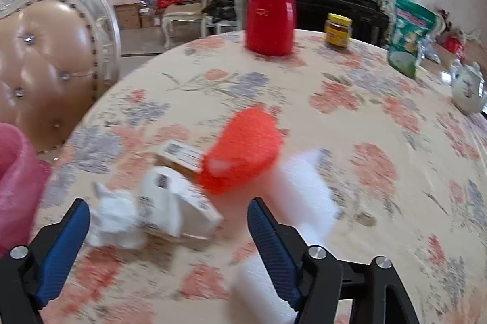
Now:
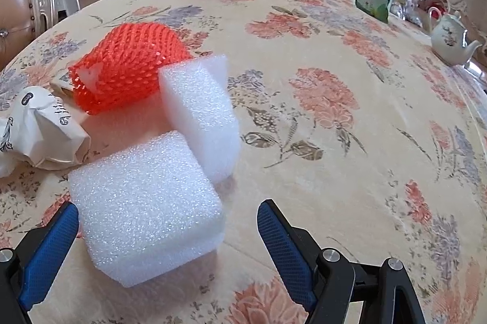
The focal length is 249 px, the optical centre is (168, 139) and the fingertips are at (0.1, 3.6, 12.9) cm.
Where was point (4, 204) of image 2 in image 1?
[135, 273]
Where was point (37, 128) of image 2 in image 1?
[179, 211]
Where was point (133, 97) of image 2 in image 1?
[245, 180]
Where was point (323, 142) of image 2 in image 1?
[376, 212]
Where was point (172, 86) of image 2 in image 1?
[287, 177]
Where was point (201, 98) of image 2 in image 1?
[312, 190]
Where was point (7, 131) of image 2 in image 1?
[144, 211]
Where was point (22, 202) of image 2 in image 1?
[156, 271]
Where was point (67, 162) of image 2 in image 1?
[202, 238]
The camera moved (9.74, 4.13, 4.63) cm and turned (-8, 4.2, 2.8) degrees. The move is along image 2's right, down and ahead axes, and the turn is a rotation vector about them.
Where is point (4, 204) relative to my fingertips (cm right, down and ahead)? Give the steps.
In image 1: (135, 273)
Lens distortion: too large to triangulate
Estimated depth ≈ 17.1 cm
Right of the camera ≈ -13.8 cm
Down from the camera ≈ 5.5 cm
Offset = (right, down, depth) − fingertips = (-13.8, 5.5, 17.1) − (0.1, 3.6, 12.9) = (-13.9, 1.9, 4.2) cm
Between the fingers? no
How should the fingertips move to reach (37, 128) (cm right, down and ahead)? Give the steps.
In image 1: (179, 211)
Lens distortion: too large to triangulate
Estimated depth ≈ 17.3 cm
Right of the camera ≈ -10.1 cm
Down from the camera ≈ -0.8 cm
Offset = (right, down, depth) − fingertips = (-10.1, -0.8, 17.3) − (0.1, 3.6, 12.9) = (-10.2, -4.4, 4.4) cm
Between the fingers? no
